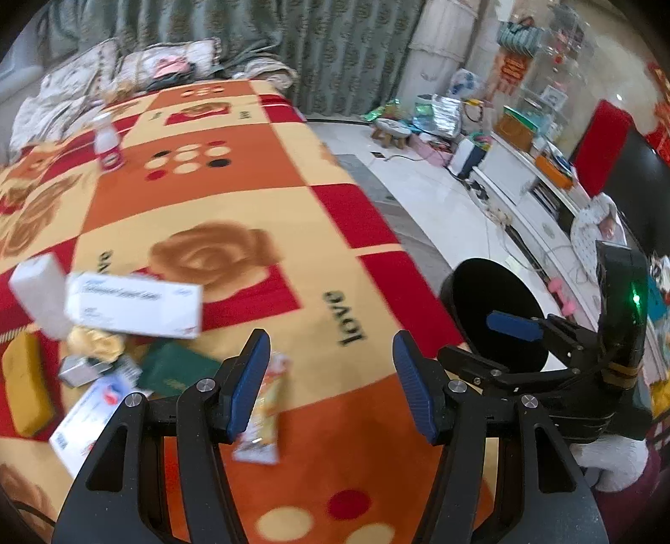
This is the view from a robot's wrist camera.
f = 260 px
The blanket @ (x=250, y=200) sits 30.8 centimetres from the camera.
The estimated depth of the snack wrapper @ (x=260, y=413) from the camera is 15.4 centimetres.
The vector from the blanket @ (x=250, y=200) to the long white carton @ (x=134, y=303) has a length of 19.6 centimetres.
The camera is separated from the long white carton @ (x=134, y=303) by 15.4 centimetres.
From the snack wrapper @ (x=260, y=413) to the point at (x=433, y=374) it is 12.6 centimetres.
